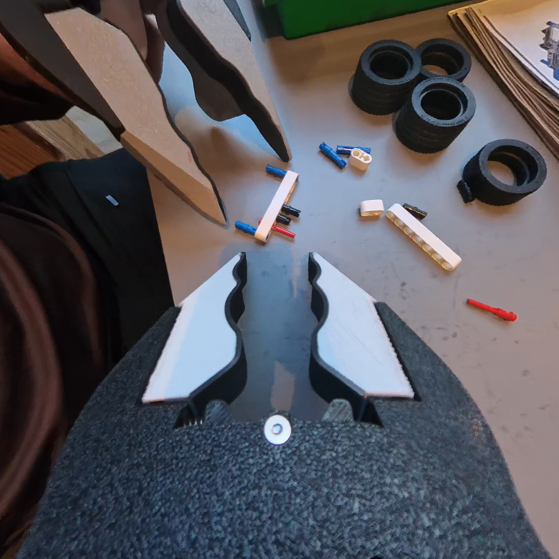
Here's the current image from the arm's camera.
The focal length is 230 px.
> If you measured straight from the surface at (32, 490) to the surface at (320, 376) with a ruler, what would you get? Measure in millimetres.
roughly 247 mm
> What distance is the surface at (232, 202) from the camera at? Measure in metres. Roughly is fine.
Its depth is about 0.17 m.
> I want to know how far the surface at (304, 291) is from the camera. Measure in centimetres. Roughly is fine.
Estimated at 15 cm.
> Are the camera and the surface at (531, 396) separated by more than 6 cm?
Yes
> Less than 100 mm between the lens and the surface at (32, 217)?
No
